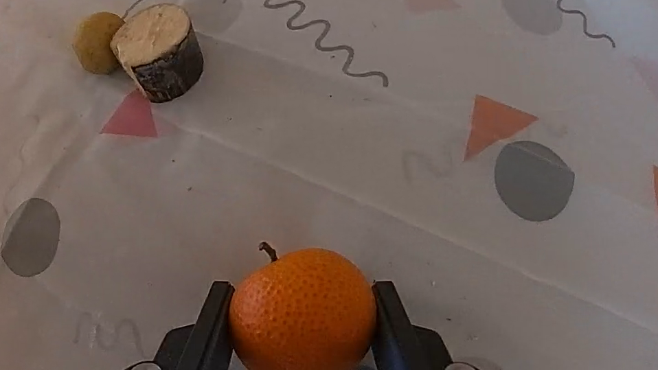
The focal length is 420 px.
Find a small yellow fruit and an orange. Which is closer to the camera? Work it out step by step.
Small yellow fruit: at (95, 31), depth ≈ 15.1 cm
Orange: at (304, 313), depth ≈ 9.3 cm
Comparison: 9.3 < 15.1
Closer to the camera: orange
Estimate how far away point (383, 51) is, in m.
0.159
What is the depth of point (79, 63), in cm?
17.0
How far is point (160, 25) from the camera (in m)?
0.145
